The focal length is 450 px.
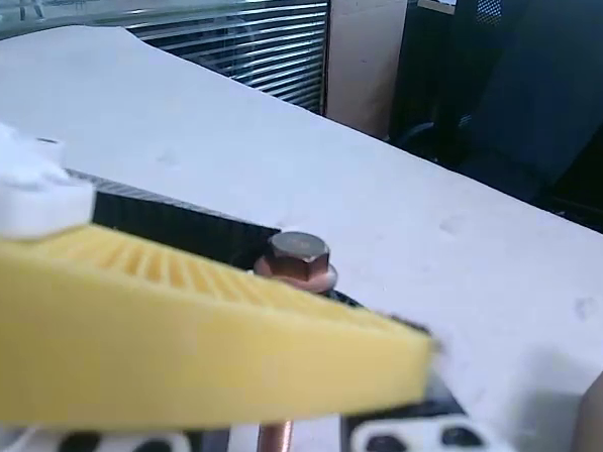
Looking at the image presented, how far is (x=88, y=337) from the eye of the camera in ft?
0.175

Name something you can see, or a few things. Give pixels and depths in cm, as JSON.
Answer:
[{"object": "bolt", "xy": [296, 259], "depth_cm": 10.6}]

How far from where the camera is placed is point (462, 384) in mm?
252

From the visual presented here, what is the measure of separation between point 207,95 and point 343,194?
239mm

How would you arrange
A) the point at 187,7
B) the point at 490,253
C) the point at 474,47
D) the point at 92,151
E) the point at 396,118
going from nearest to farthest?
the point at 490,253 < the point at 92,151 < the point at 474,47 < the point at 187,7 < the point at 396,118

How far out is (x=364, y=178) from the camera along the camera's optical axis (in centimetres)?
42.6

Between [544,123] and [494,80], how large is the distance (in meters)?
0.065

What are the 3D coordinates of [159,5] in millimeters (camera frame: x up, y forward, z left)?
(422, 877, 272)

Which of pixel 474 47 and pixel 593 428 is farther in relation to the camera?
pixel 474 47

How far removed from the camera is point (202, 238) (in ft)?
0.394

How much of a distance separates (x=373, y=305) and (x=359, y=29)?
107.1 cm

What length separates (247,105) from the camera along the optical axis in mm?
531

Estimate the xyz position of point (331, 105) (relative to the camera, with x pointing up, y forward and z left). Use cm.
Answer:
(33.4, 125.9, -8.4)

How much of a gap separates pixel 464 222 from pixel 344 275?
13.6 cm

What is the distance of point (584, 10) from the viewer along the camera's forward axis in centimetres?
38.8

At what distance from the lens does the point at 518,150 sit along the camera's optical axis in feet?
1.485

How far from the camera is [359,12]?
1.168 metres

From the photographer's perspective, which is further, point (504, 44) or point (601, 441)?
point (504, 44)
